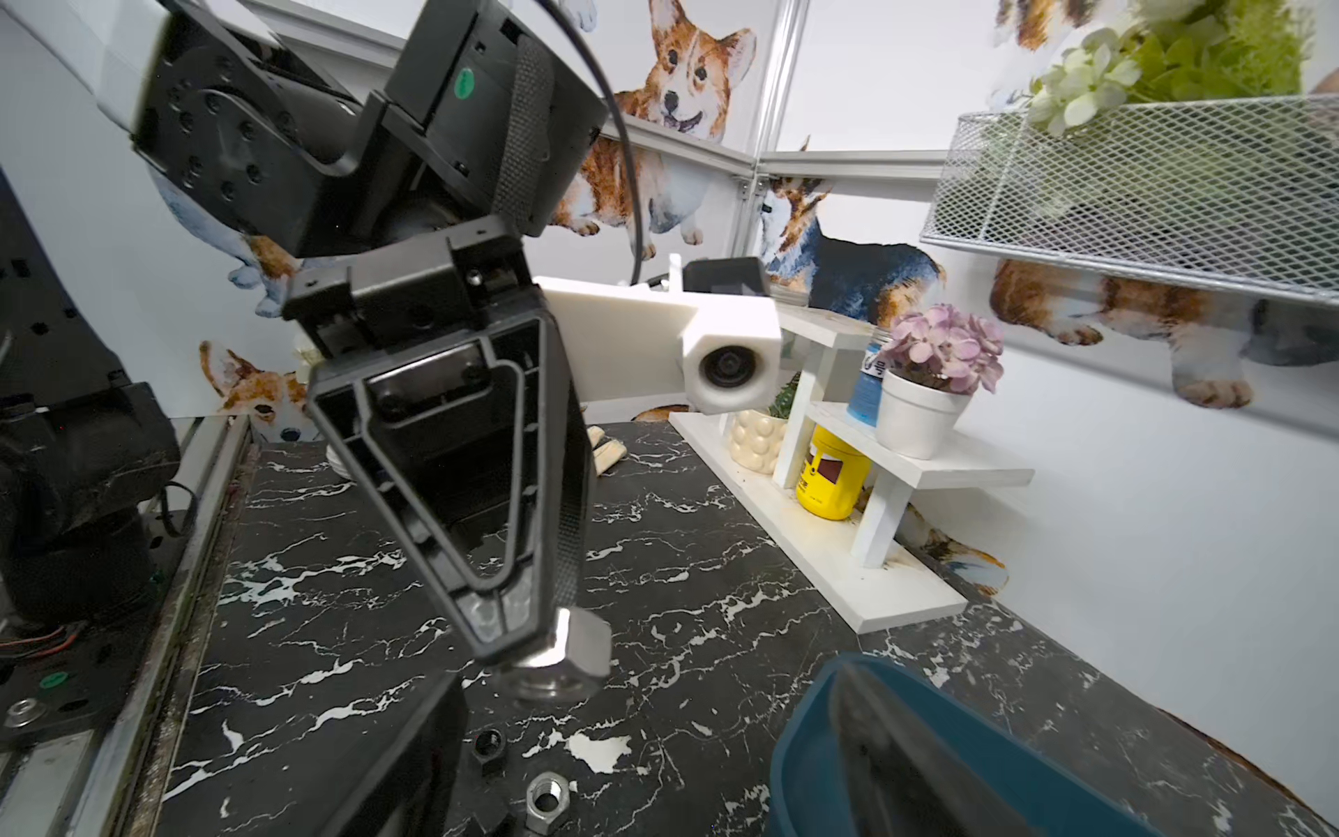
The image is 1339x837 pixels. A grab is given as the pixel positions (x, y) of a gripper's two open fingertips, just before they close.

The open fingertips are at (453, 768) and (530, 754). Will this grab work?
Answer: Yes

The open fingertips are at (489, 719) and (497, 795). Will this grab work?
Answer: Yes

